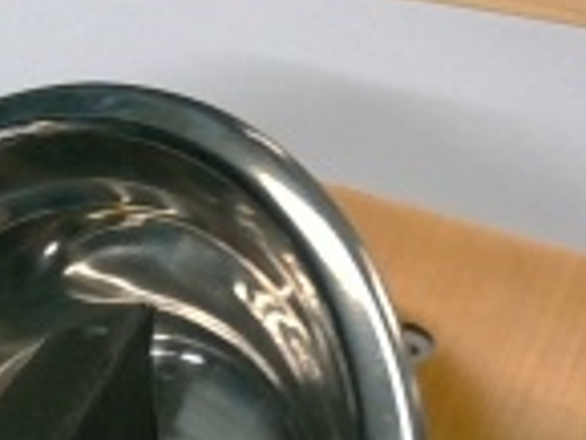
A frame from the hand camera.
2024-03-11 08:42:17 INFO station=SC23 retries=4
1. depth of the spot at (99, 74)
Tell me briefly.
About 0.219 meters from the camera.
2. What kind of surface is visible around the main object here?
It looks like a light, wood-toned surface with a pale white or grey area beside it.
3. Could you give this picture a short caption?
A close-up of a shiny metal bowl seen from a gripper's point of view.
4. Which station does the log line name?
SC23
5. What is the depth value of the steel bowl @ (74, 236)? Tell me briefly.
I'd estimate 0.160 meters.
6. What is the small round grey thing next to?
It is next to the outer right edge of the shiny metal bowl.
